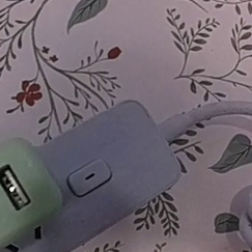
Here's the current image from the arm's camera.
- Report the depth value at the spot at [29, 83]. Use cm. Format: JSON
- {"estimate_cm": 17.6}
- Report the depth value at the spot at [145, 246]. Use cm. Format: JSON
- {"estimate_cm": 16.9}
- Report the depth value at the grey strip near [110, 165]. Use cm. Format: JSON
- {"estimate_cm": 14.7}
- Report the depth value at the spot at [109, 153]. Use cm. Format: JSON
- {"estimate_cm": 14.8}
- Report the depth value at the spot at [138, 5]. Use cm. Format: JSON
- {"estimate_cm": 20.2}
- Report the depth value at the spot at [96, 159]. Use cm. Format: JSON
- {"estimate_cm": 14.6}
